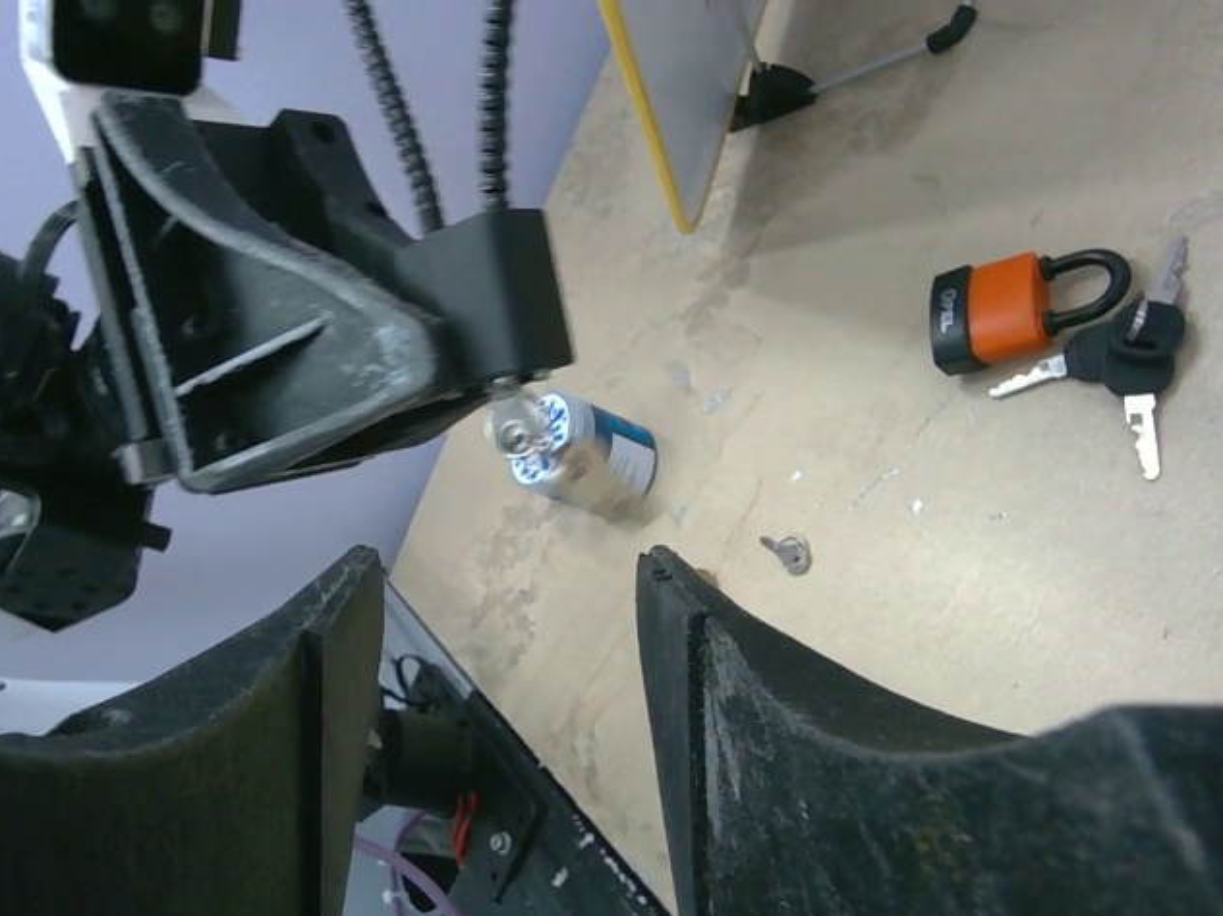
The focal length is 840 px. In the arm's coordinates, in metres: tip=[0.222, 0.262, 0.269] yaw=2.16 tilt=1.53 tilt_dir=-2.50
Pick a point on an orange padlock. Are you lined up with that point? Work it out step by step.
Orange padlock: pixel (994, 323)
Spot straight below the gripper: (1152, 783)
Gap right in the picture ≈ 0.021 m (measured in the arm's xy plane; from this camera angle, the point appears left of the landing spot)
Gap up in the picture ≈ 0.176 m
Picture right, in the arm's axes = (cos(yaw), sin(yaw)) = (cos(2.16), sin(2.16)) = (-0.556, 0.831)
Picture up, in the arm's axes = (-sin(yaw), cos(yaw)) = (-0.831, -0.556)
Move = gap right * picture right + gap up * picture up = 0.021 * (-0.556, 0.831) + 0.176 * (-0.831, -0.556) = (-0.158, -0.080) m
Target = tip + move = (0.222, 0.262) + (-0.158, -0.080) = (0.064, 0.182) m
Distance to move = sqrt((-0.158)^2 + (-0.080)^2) = 0.177 m
Lined up (within 0.02 m)? 0.177 >= 0.02, so no
